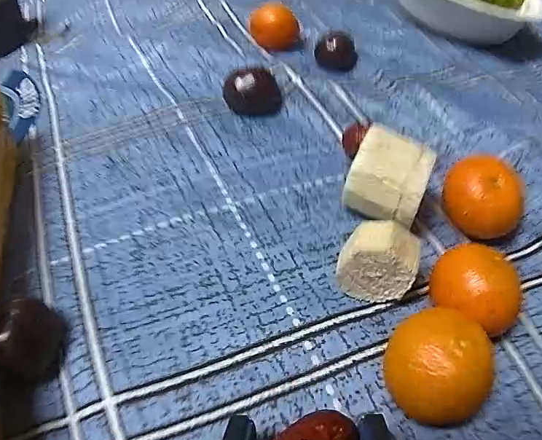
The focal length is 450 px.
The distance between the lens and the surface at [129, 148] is 22 centimetres.
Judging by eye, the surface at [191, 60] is 28 centimetres from the camera.
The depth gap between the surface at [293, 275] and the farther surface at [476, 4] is 11 centimetres.
